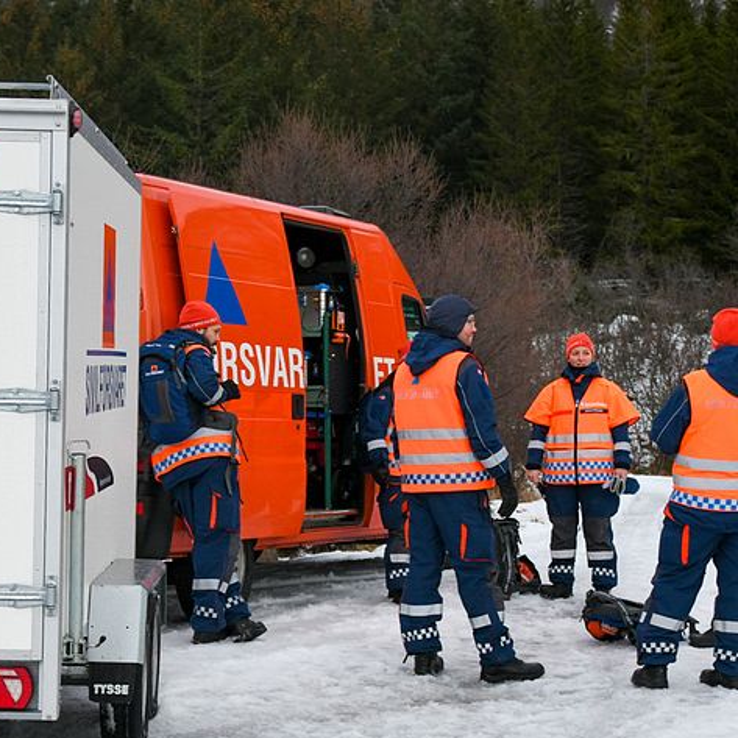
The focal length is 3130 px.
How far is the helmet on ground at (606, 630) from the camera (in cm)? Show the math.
Endpoints: (583, 623), (624, 637)
Physical size: about 25.2 cm
Size in pixels = sqrt((624 - 583)^2 + (637 - 623)^2) = 43 px
Distance from the camera = focal length * physical size / size in pixels = 3130 * 25.2 / 43 = 1834.3 cm
